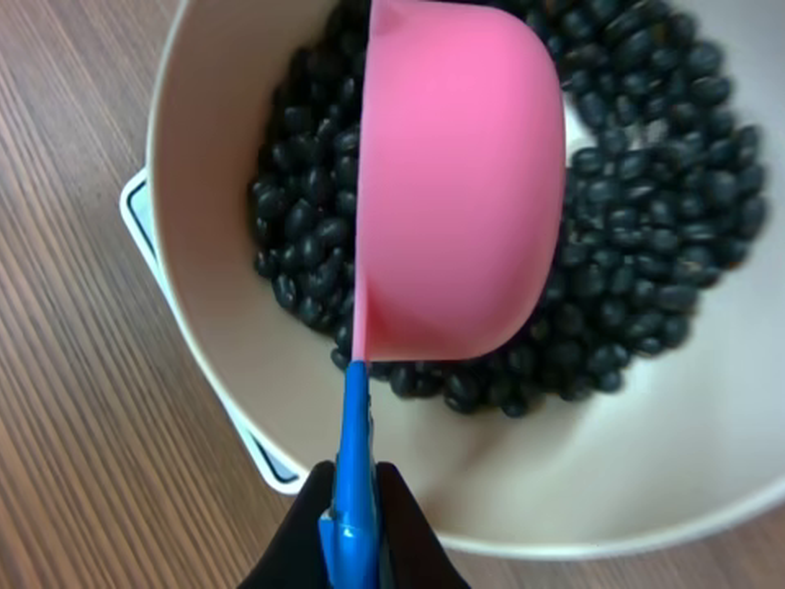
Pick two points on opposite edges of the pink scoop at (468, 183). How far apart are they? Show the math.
Actual size ≈ 3.8 cm
Opposite edges: (360, 178), (563, 188)
Size in the image = sqrt((563 - 360)^2 + (188 - 178)^2) = 203 px
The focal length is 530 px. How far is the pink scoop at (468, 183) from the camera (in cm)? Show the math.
Depth = focal length * actual size / size in the image = 530 * 3.8 / 203 = 9.9 cm
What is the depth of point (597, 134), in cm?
15.7
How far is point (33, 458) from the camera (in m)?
0.272
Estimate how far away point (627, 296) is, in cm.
15.0
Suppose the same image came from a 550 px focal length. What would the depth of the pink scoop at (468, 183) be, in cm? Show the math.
Depth = focal length * actual size / size in the image = 550 * 3.8 / 203 = 10.3 cm
